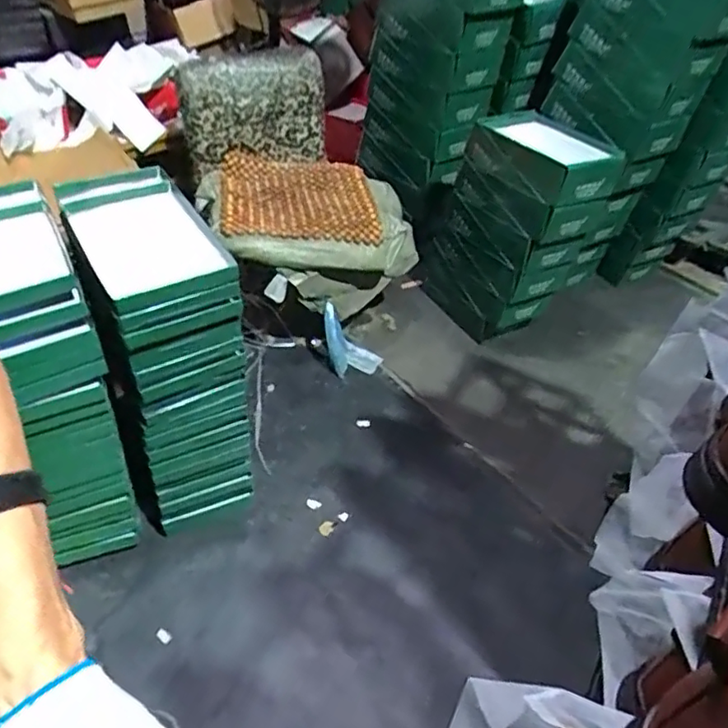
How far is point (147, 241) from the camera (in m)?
1.02
